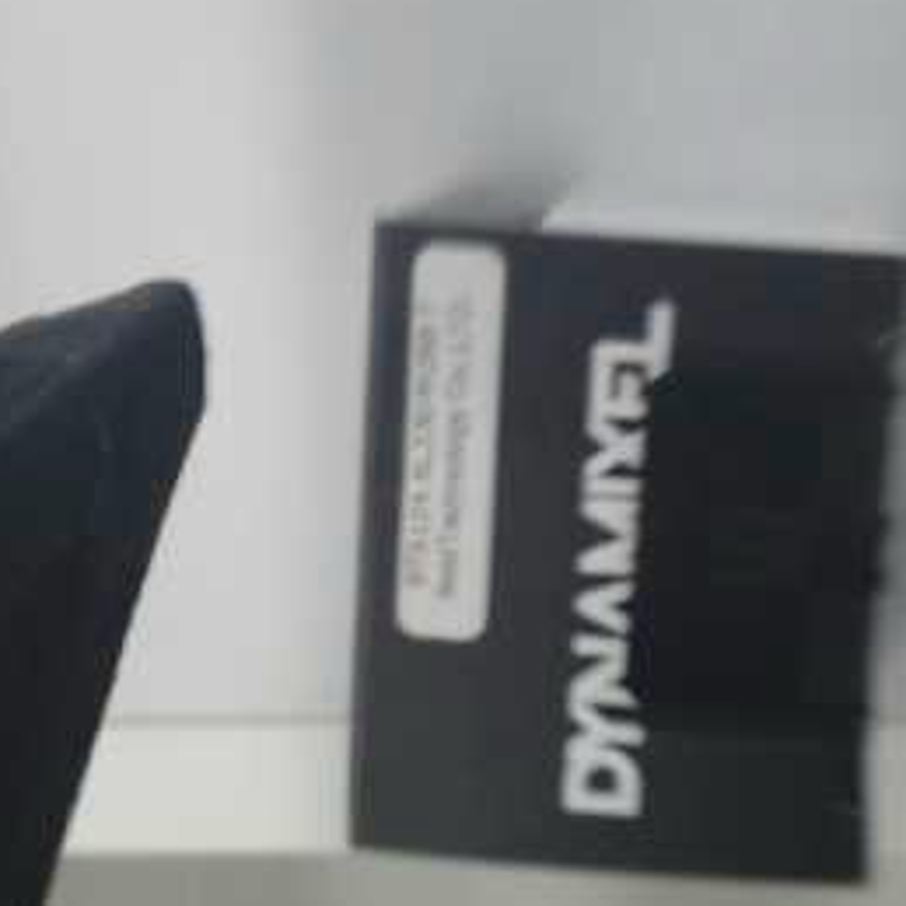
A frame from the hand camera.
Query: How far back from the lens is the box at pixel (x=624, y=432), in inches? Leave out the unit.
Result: 7.9
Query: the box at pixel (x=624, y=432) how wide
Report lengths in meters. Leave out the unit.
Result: 0.045
